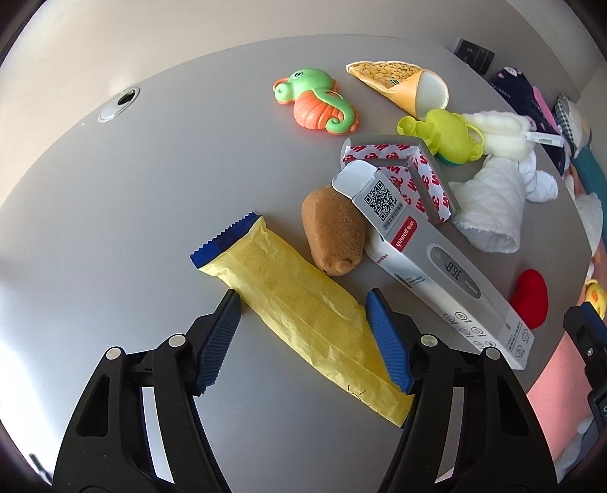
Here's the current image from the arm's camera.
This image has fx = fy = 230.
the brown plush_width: 1.1 inches
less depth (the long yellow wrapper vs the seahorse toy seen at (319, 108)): the long yellow wrapper
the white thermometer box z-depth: 4.3 inches
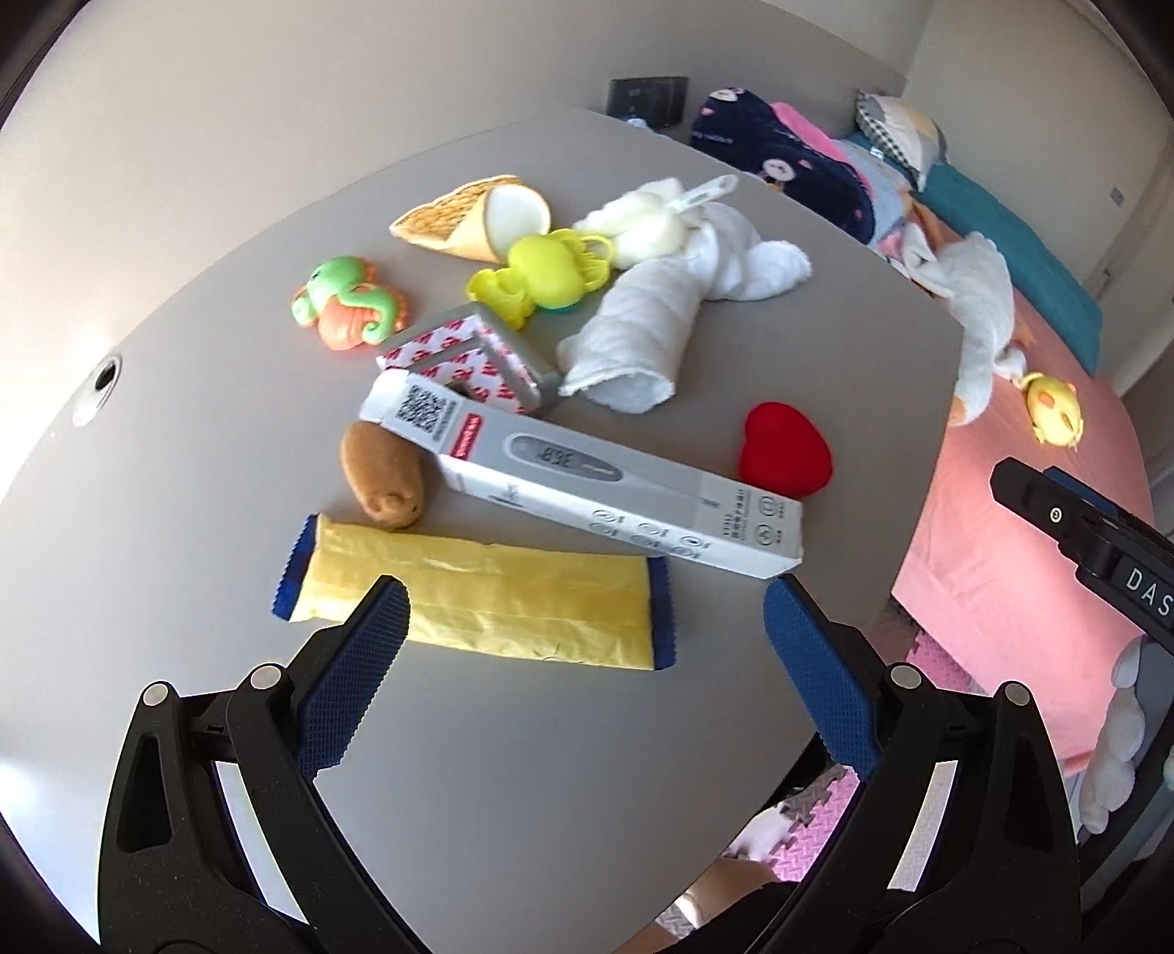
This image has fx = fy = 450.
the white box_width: 1.4 inches
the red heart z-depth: 7.2 inches
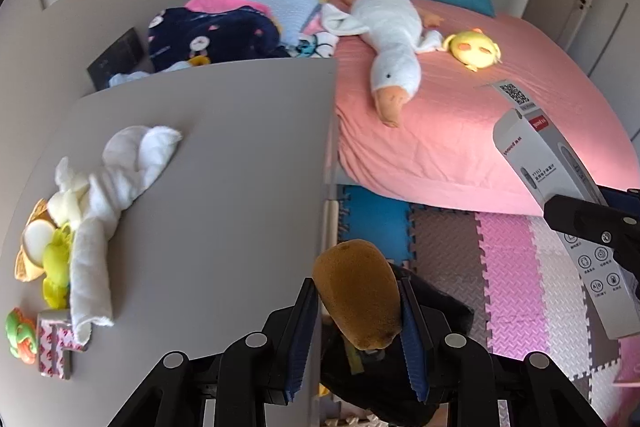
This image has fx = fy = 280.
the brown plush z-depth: 3.9 inches
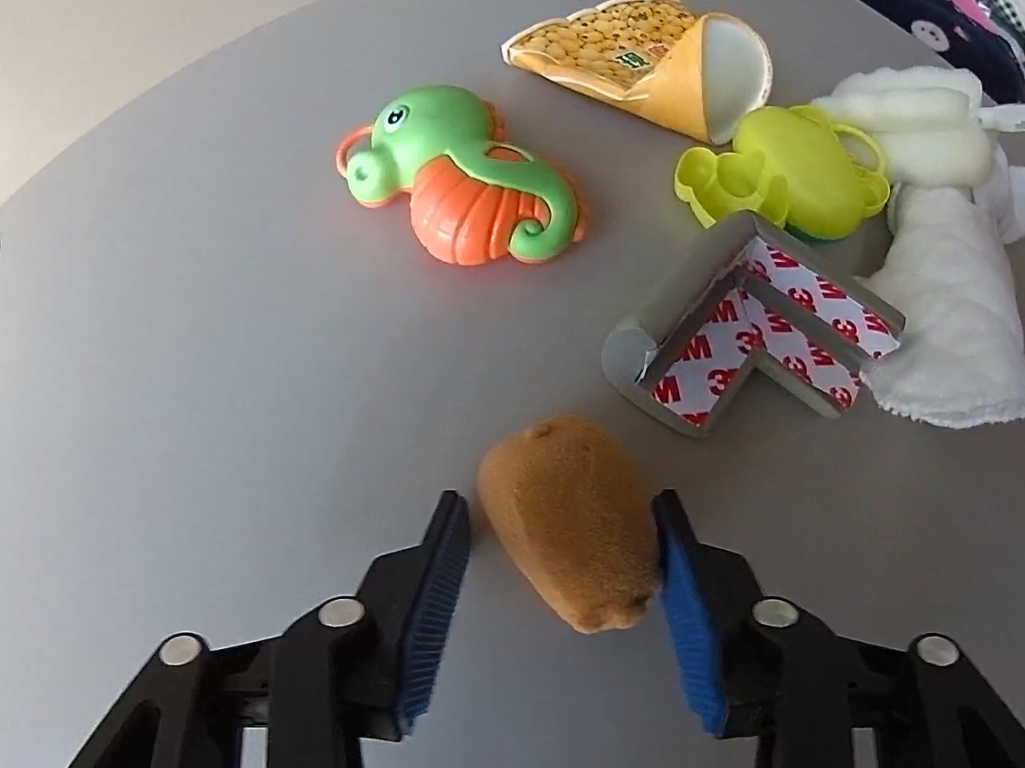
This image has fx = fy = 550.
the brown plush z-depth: 3.9 inches
